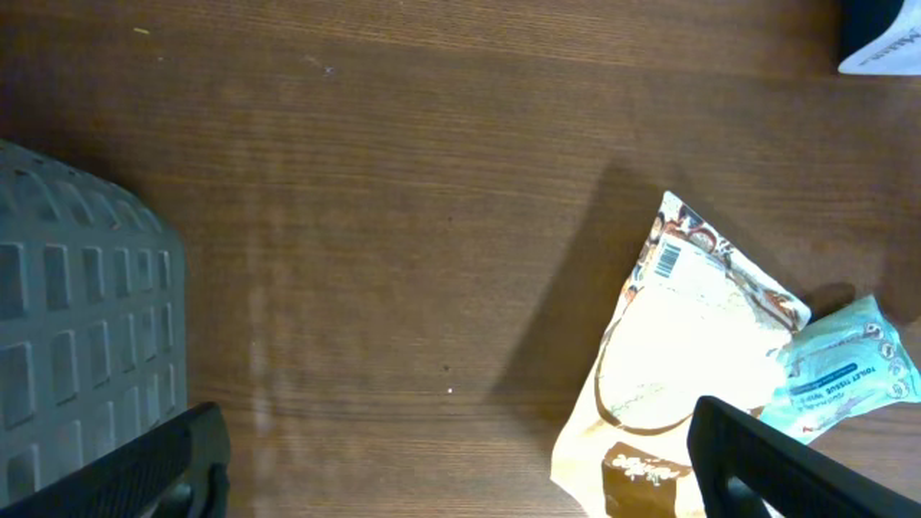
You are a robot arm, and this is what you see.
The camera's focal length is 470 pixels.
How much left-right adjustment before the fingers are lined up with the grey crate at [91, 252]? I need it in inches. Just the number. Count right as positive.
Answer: -6.7
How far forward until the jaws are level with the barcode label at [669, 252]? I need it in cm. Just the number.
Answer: 22.3
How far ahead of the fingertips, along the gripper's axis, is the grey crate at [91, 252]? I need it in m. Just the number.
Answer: 0.122
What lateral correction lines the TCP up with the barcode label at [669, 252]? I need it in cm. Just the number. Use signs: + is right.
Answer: +14.4
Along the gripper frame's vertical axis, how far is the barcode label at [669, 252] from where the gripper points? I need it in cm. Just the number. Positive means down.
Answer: +6.6
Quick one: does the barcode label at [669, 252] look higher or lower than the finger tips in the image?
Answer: higher
